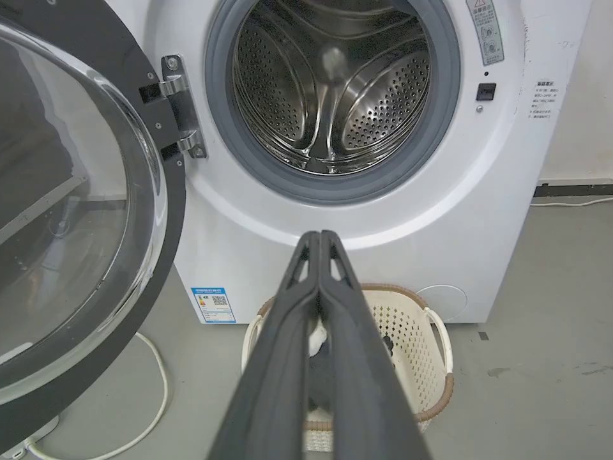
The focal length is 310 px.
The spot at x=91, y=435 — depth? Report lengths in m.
0.559 metres.

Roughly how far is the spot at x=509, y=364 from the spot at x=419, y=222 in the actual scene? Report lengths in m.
0.347 metres.

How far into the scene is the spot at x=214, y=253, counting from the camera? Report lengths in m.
0.565 metres.

